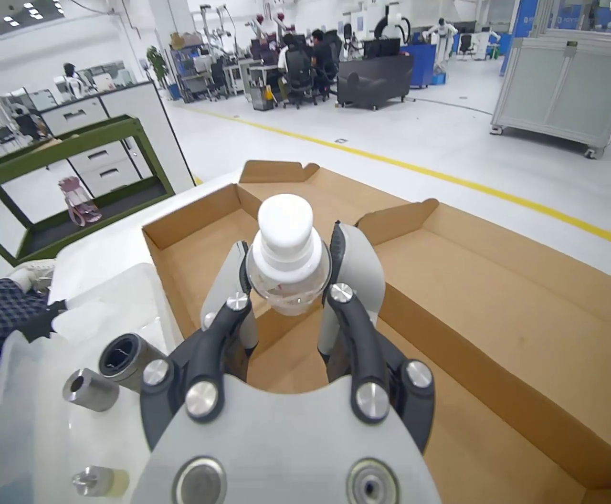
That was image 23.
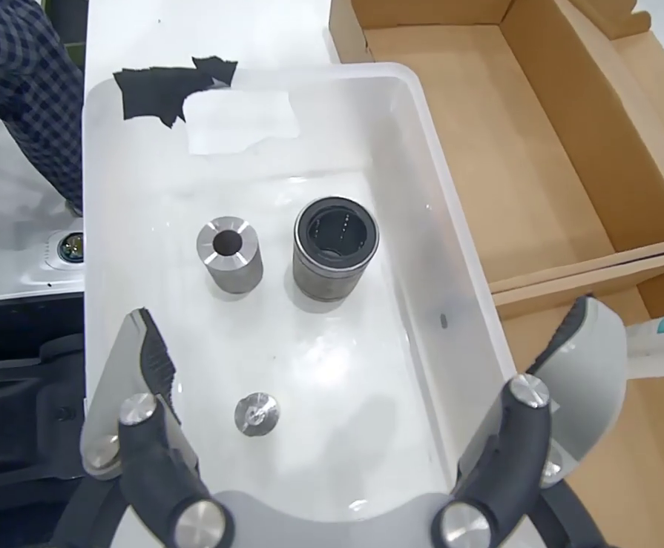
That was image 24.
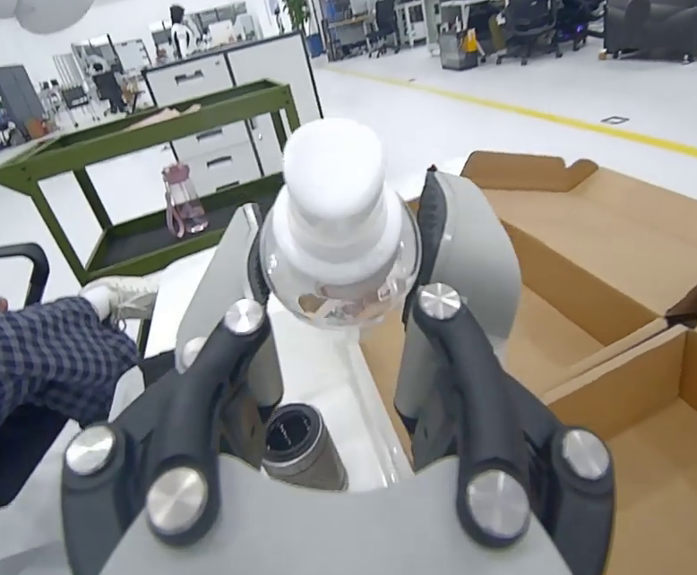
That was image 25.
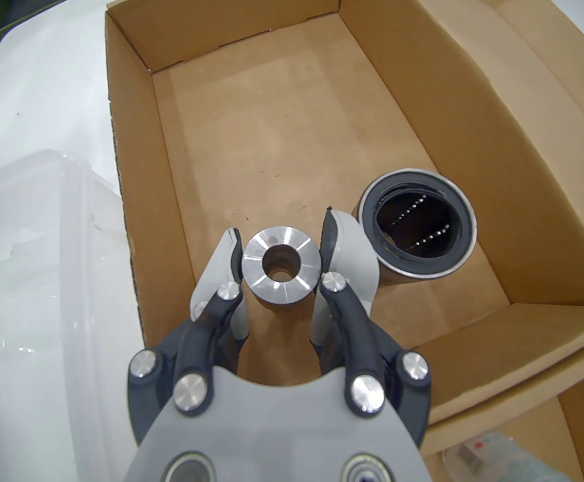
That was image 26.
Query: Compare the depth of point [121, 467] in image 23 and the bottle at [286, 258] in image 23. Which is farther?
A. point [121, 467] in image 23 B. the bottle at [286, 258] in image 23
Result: A
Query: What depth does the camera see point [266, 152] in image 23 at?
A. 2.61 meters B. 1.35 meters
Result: A
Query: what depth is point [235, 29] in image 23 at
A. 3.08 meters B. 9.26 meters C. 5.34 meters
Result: C
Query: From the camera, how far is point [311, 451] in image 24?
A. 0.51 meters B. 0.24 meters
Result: B
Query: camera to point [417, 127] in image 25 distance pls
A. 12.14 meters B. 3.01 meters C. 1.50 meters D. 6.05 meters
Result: B
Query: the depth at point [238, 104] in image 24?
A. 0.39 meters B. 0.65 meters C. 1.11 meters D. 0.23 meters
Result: D
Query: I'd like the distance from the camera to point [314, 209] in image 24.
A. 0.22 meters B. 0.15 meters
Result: A
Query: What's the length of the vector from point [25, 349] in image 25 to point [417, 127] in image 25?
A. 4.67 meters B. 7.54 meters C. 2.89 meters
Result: C
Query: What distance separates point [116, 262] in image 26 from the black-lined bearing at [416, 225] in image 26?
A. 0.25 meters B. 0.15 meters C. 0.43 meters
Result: B
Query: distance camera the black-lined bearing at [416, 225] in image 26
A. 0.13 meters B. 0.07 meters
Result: A
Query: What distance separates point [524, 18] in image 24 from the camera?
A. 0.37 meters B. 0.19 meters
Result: A
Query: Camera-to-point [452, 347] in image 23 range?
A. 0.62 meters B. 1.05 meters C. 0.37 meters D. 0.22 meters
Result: D
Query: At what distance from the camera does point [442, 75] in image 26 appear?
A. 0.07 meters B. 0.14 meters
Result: B
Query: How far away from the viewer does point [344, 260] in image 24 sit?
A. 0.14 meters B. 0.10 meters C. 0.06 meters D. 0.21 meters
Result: D
